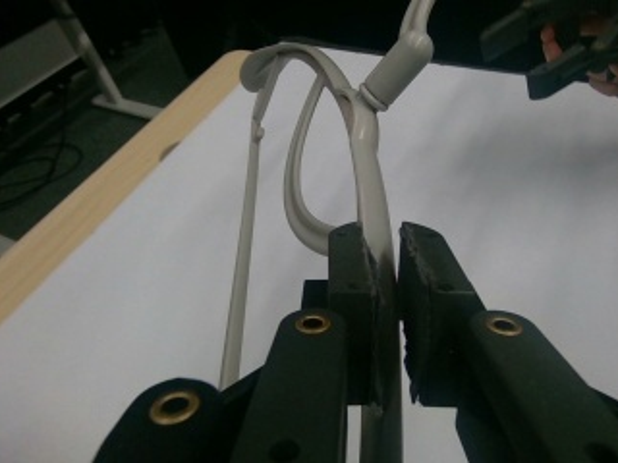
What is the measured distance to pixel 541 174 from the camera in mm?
407

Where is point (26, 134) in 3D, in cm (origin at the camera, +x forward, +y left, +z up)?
(190.3, 121.7, 42.3)

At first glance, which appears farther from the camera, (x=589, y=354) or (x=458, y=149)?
(x=458, y=149)

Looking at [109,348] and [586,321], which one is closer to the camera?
[586,321]

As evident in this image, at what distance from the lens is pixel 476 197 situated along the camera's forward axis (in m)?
0.401

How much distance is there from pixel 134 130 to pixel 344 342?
6.419ft

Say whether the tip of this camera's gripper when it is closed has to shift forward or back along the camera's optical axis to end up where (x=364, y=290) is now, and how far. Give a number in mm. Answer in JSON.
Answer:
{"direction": "back", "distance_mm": 34}

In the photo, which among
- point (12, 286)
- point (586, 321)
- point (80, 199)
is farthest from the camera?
point (80, 199)

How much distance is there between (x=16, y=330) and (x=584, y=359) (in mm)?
463

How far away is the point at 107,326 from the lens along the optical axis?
1.215ft

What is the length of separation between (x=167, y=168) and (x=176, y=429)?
1.553ft

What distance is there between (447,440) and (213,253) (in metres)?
0.255

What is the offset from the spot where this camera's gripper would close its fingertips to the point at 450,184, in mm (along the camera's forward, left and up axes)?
(305, -125, 55)

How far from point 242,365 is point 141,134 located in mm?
388

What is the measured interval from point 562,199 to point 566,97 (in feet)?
0.573

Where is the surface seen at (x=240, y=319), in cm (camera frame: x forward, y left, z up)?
(35.5, 5.6, -7.3)

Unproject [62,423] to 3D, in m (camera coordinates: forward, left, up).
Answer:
(0.323, 0.181, -0.142)

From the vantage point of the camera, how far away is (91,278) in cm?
40.7

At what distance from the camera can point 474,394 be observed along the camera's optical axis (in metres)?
0.067

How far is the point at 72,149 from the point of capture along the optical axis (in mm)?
1793

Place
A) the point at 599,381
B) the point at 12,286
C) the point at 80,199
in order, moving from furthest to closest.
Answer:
the point at 80,199
the point at 12,286
the point at 599,381

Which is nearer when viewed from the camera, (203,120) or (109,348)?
(109,348)

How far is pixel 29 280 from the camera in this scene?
0.445 metres

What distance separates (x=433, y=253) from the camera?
88 millimetres

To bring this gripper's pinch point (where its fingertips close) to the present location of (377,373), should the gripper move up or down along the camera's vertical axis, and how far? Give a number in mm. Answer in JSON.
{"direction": "down", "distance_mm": 22}

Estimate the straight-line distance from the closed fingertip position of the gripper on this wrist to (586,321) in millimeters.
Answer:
283

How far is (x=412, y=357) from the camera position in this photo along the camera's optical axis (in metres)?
0.083
